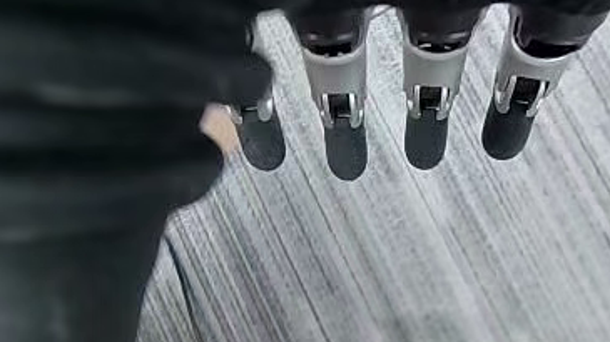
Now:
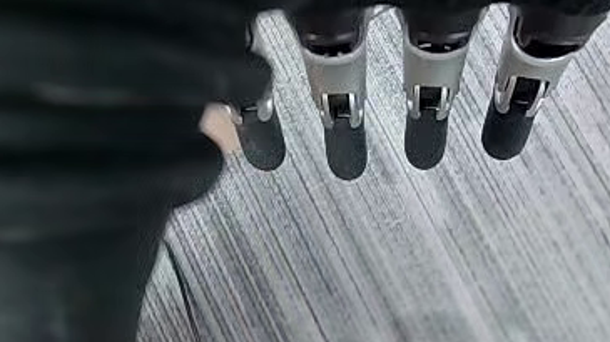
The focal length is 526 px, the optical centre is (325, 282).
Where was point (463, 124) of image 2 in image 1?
[468, 124]
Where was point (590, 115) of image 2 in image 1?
[594, 117]
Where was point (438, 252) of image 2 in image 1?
[441, 252]
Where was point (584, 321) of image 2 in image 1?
[585, 322]
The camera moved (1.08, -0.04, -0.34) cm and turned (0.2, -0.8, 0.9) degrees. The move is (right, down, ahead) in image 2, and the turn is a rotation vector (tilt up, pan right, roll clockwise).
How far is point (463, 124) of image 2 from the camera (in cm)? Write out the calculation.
Match in image 1: (468, 124)
Lens distortion: small
Without the rotation = (468, 124) rotated by (-0.2, 0.8, -0.9) degrees = (473, 123)
Disparity in x = 473 − 463 = 10 px
Pixels from centre = 473 − 325 = 148 px
Depth = (focal length × move right − pixels from centre × move ahead) ÷ disparity = (526 × 1.08 − 148 × (-0.34)) ÷ 10 = (568.08 − (-50.32)) ÷ 10 = 618.4 ÷ 10 = 61.8 cm
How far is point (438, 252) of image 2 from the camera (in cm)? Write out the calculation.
Match in image 1: (441, 252)
Lens distortion: small
Without the rotation = (441, 252) rotated by (-0.2, 0.8, -0.9) degrees = (448, 252)
Disparity in x = 448 − 438 = 10 px
Pixels from centre = 448 − 325 = 123 px
Depth = (focal length × move right − pixels from centre × move ahead) ÷ disparity = (526 × 1.08 − 123 × (-0.34)) ÷ 10 = (568.08 − (-41.82)) ÷ 10 = 609.9 ÷ 10 = 61.0 cm
